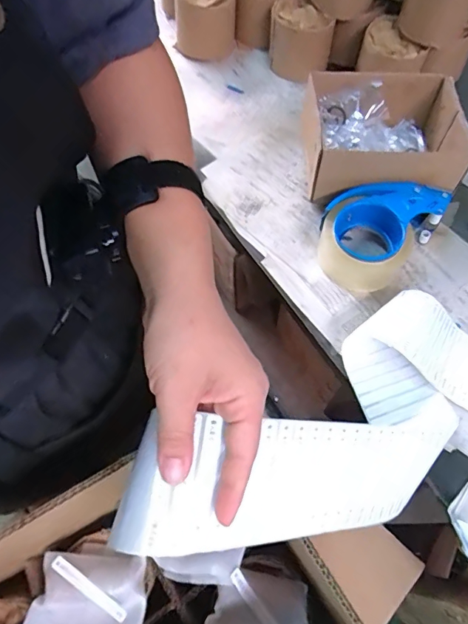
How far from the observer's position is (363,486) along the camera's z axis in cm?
34.0

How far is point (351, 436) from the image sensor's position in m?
0.33

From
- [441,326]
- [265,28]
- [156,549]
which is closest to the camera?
[156,549]

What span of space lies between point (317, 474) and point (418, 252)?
0.34 m

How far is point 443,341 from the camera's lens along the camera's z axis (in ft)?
1.55

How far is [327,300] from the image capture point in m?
0.51

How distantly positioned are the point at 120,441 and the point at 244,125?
0.46 metres

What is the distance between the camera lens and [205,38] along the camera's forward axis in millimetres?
726

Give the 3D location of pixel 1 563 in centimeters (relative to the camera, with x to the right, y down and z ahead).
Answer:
(-21.0, 22.9, 42.0)

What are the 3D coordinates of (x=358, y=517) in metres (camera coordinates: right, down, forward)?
(0.098, 0.160, 0.343)

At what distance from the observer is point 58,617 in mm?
401

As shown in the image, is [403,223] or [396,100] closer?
[403,223]

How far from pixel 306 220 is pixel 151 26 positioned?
1.017ft

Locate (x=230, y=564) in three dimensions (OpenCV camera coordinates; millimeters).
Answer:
(-3, 228, 404)

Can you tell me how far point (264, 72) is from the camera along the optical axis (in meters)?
0.70

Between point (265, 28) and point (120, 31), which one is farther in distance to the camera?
point (265, 28)

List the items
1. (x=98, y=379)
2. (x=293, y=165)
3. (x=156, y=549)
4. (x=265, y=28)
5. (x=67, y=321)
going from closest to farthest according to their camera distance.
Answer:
(x=156, y=549), (x=67, y=321), (x=98, y=379), (x=293, y=165), (x=265, y=28)

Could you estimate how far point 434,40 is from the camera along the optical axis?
60.0 centimetres

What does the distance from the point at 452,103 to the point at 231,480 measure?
0.52m

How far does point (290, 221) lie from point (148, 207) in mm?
317

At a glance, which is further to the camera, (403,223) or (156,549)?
(403,223)

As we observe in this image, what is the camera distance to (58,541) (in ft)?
1.44

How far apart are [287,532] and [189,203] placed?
231 millimetres
